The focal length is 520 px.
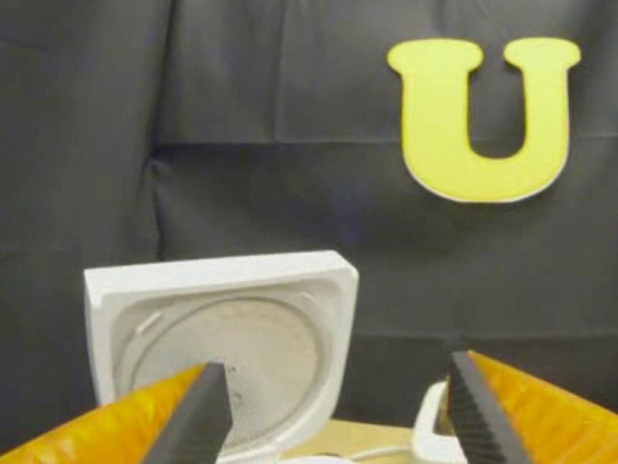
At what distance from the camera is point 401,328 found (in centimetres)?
93.1

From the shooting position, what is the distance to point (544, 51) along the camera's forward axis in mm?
820

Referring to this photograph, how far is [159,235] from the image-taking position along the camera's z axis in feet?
3.791

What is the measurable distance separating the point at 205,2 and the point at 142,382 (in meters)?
1.082

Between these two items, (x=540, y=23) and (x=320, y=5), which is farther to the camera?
(x=320, y=5)

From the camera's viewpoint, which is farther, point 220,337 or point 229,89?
point 229,89

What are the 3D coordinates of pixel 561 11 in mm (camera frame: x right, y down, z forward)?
(494, -465, 806)

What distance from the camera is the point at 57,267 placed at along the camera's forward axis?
90.5cm

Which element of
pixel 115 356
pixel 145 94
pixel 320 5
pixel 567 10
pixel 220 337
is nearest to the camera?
pixel 115 356

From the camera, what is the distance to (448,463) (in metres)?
0.527

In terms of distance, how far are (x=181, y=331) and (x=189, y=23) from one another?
1015 millimetres

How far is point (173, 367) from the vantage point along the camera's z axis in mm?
441

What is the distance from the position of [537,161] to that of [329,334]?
1.829 ft

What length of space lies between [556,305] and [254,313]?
24.13 inches

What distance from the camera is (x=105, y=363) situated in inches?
15.56

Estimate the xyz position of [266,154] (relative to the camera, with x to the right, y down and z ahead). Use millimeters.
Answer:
(-90, -181, 1043)

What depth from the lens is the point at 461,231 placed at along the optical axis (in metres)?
0.891
